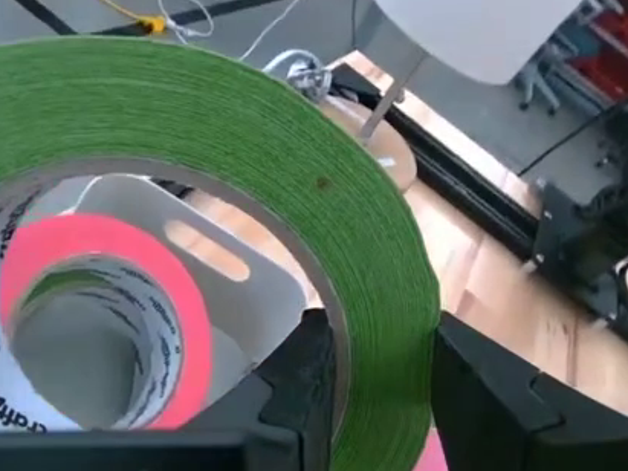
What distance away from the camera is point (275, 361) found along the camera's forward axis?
0.079 metres

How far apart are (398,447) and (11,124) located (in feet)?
0.300

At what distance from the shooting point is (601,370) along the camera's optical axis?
1.665 feet

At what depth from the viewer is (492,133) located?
2.931 meters

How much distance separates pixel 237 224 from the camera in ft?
1.338

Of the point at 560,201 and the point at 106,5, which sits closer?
the point at 560,201

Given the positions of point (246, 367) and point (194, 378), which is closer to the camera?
point (194, 378)

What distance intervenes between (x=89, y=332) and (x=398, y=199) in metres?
0.258

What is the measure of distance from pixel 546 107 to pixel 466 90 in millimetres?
903

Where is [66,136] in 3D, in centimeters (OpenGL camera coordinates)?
(-4.0, 1.6, -8.3)

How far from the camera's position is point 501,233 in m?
0.575

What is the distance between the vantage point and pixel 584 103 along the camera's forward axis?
3658mm

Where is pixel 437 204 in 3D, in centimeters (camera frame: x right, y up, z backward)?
(14.4, 3.6, -56.7)

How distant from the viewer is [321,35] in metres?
2.693

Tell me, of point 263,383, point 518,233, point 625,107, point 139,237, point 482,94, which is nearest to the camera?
point 263,383

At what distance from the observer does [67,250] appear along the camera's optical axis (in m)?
0.215

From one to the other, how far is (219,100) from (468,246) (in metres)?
0.496

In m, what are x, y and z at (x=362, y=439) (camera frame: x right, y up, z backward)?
(0.010, -0.041, -0.099)

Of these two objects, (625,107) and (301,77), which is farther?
(625,107)

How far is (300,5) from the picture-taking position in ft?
9.287

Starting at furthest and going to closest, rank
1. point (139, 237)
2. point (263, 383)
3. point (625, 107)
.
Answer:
point (625, 107) > point (139, 237) > point (263, 383)

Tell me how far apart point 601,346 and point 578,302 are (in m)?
0.054
